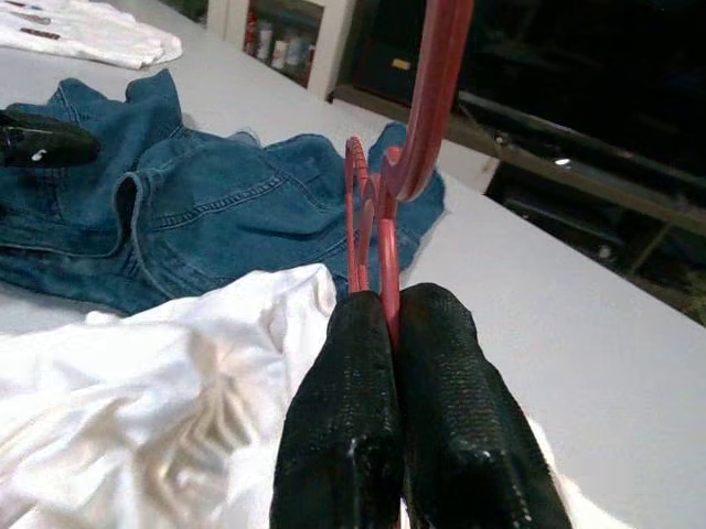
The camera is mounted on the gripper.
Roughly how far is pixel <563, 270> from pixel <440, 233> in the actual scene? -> It comes to 5.9in.
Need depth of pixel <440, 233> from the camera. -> Its depth is about 19.7in.
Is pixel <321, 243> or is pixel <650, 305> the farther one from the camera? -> Pixel <650, 305>, it's more distant.
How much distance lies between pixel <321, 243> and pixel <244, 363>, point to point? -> I'd say 7.4in.
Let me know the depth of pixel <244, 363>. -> About 8.4in.
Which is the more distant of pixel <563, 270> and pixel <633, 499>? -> Pixel <563, 270>, by depth.
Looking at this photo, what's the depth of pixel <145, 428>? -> It's roughly 6.5in from the lens.
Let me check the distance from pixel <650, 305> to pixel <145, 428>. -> That's roughly 21.2in.
